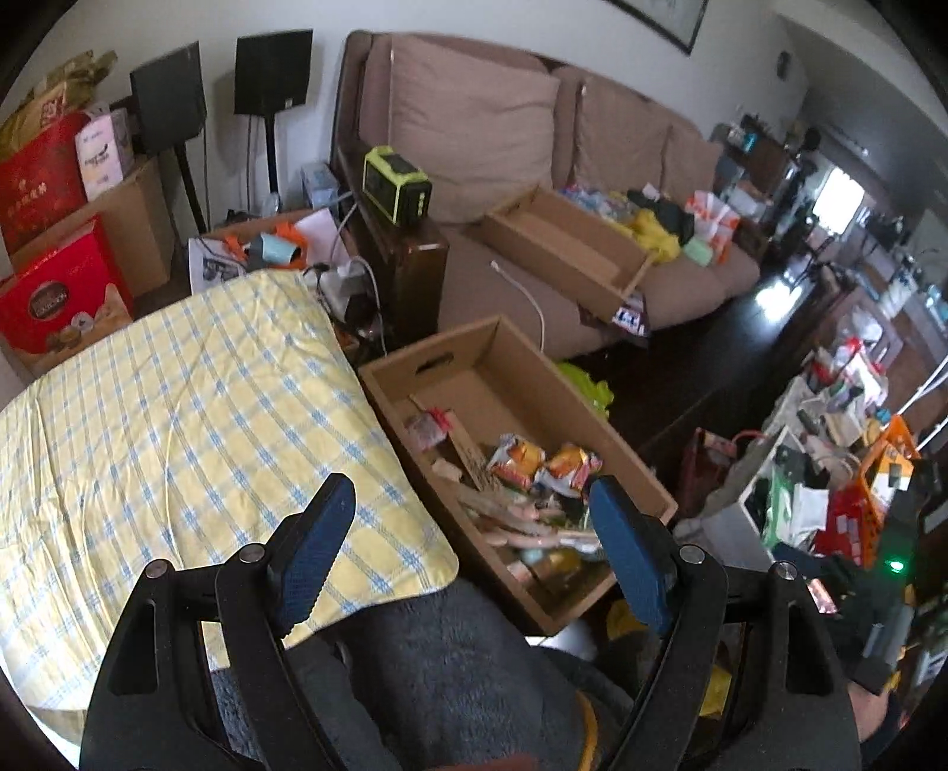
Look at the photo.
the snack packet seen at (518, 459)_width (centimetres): 6.2
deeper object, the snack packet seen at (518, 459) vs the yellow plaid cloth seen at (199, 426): snack packet
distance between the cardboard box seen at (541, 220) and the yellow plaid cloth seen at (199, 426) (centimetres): 92.4
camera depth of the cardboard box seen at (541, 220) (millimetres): 919
